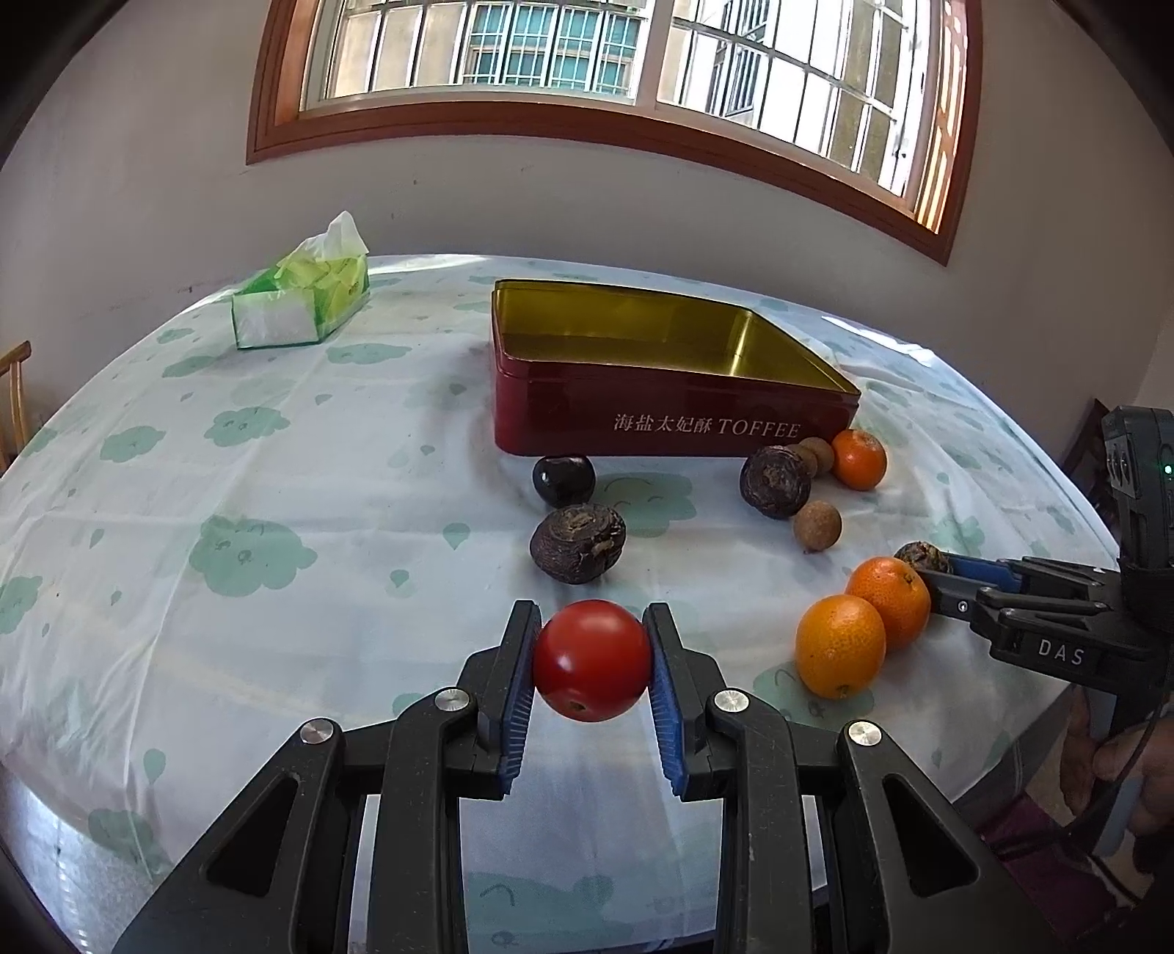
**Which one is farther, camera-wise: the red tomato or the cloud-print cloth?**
the cloud-print cloth

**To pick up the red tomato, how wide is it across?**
roughly 2.7 centimeters

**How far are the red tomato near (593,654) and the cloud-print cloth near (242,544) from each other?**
roughly 16.2 centimeters

